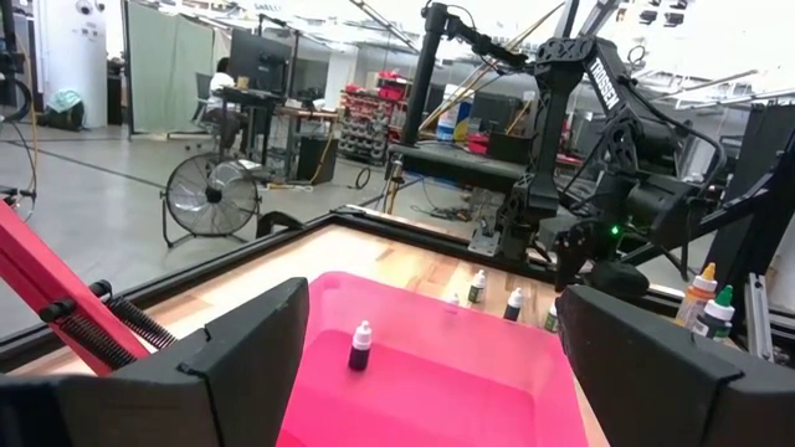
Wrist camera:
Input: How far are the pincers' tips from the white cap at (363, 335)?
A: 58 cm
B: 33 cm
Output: B
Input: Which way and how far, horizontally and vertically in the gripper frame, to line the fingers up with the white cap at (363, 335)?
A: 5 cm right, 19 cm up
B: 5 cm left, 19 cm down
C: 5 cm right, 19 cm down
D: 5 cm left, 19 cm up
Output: B
